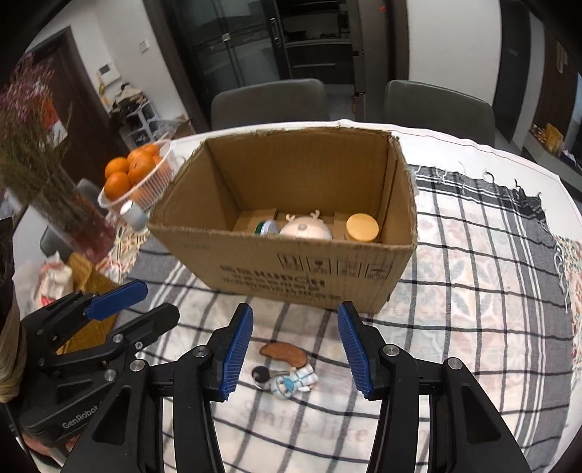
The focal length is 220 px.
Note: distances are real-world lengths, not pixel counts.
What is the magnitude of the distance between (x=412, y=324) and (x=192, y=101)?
1.901 m

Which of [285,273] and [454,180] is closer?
[285,273]

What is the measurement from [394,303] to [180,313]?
0.964 feet

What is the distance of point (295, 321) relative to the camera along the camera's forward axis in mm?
263

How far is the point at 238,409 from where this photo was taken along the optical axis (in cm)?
21.1

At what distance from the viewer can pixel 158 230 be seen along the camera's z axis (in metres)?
0.179

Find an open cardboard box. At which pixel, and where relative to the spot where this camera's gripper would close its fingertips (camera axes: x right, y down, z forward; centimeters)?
[291, 269], offset (-0.3, -2.1, 5.1)

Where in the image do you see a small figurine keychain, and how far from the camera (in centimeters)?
(293,382), 20.3 centimeters

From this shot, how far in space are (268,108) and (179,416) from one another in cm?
68.5

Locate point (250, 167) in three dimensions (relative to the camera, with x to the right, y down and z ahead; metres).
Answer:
(-0.058, -0.111, 0.281)

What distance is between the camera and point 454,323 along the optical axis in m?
0.219

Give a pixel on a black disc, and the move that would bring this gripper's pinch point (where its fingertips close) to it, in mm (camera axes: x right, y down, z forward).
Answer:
[260,375], offset (-40, 106, 98)

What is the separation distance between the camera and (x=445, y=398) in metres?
0.050

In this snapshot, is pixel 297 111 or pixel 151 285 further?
pixel 297 111

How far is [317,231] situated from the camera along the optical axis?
28.2 cm

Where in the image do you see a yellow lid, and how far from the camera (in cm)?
(362,227), 25.7 cm

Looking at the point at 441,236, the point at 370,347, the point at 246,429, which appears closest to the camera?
the point at 370,347

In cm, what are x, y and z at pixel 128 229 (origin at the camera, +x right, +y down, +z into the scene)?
(-39.8, -5.0, 43.2)

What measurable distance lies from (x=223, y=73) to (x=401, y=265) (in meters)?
1.719

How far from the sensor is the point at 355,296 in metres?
0.202

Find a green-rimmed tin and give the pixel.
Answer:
[267,228]

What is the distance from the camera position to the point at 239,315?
10.6 cm
